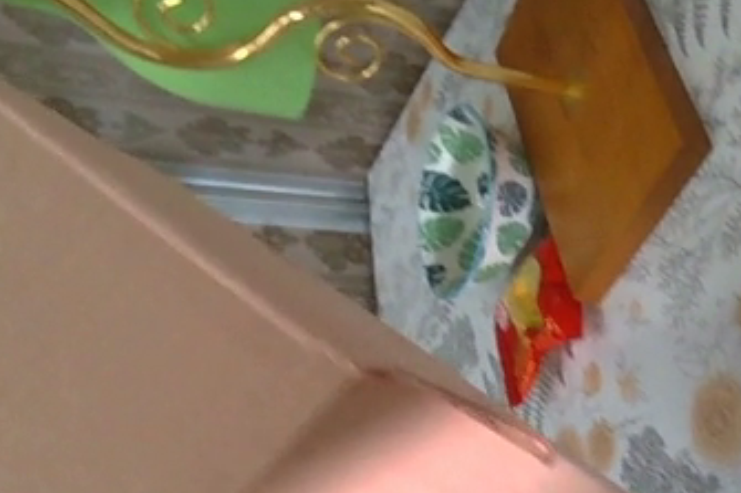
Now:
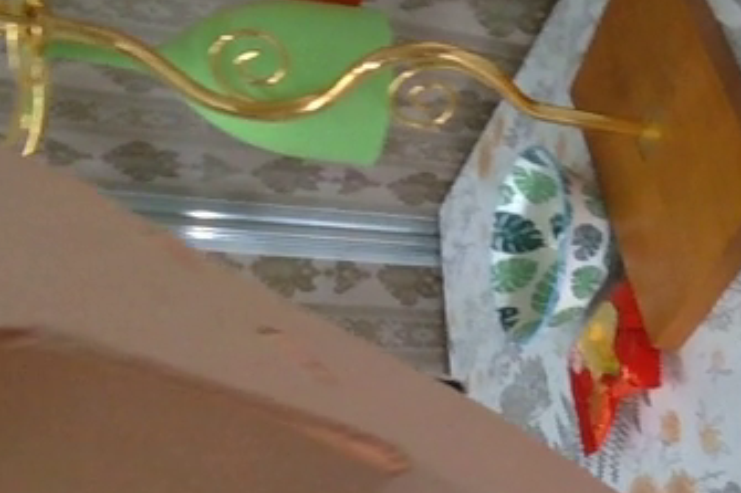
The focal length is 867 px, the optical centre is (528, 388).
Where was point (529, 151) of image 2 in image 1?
[456, 110]
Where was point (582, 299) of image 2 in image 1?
[507, 255]
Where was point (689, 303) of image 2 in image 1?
[608, 257]
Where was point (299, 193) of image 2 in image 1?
[225, 155]
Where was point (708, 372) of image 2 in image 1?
[627, 322]
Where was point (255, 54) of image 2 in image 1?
out of view
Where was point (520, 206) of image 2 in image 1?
[447, 166]
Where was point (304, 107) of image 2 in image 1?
[229, 55]
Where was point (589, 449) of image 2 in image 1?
[514, 403]
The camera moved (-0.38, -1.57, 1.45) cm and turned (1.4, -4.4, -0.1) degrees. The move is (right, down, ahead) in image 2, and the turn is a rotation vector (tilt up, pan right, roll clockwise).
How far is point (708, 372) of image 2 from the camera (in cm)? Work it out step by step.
Match in image 1: (627, 322)
Lens distortion: small
With the camera's turn undone = (627, 322) rotated by (-1.4, 4.4, 0.1) degrees = (695, 343)
Parallax in y = 343 - 372 = -29 px
Pixels from centre = 343 - 388 = -45 px
Depth = (focal length * move down - pixels from centre * move ahead) / parallax = (867 * (-1.57) - (-45) * 1.45) / (-29) = (-1361.19 - (-65.25)) / (-29) = -1295.94 / (-29) = 44.7 cm
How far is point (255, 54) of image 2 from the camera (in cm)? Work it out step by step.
Match in image 1: out of view, so can't triangulate
Depth ~ 39.7 cm
